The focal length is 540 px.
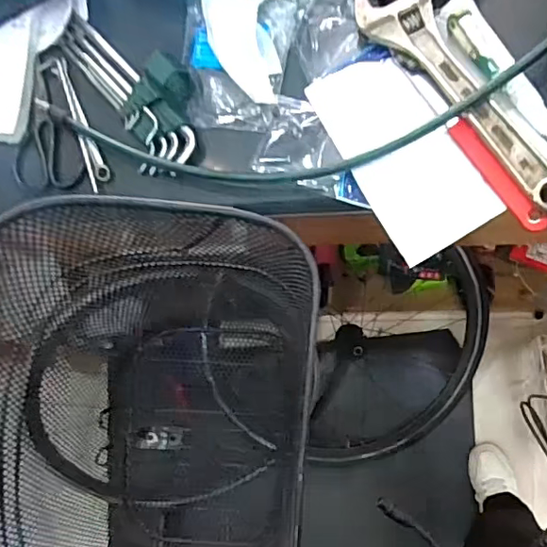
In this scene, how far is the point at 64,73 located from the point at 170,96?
0.517ft

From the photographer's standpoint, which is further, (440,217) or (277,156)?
(277,156)

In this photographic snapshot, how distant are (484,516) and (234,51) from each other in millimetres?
711

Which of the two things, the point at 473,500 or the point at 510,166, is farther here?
the point at 473,500

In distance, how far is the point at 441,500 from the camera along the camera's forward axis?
1245mm

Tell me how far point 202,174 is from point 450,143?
0.871 feet

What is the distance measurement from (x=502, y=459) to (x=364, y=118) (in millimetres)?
977

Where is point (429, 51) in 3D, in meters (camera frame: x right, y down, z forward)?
(0.162, -0.210, 0.570)

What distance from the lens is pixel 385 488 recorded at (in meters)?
1.288

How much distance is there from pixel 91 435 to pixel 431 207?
0.405 m

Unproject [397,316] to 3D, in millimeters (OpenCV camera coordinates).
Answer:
(289, 103, 1201)

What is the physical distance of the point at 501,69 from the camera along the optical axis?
1.791 ft

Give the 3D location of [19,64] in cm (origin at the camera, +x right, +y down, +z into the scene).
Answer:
(-26.7, -21.7, 75.3)

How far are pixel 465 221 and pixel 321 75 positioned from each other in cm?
21.2

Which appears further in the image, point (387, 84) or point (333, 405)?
point (333, 405)

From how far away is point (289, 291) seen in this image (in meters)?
1.214

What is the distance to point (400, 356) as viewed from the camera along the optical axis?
1.330 m

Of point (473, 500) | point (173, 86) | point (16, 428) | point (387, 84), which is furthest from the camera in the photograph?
point (473, 500)

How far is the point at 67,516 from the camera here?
1.609ft

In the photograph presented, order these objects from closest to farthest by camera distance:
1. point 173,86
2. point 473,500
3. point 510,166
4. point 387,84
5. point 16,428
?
point 16,428 → point 510,166 → point 387,84 → point 173,86 → point 473,500

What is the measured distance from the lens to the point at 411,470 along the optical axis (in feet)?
4.217

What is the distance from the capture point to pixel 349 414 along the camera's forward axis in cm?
131.4

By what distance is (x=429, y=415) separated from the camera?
1.298 metres
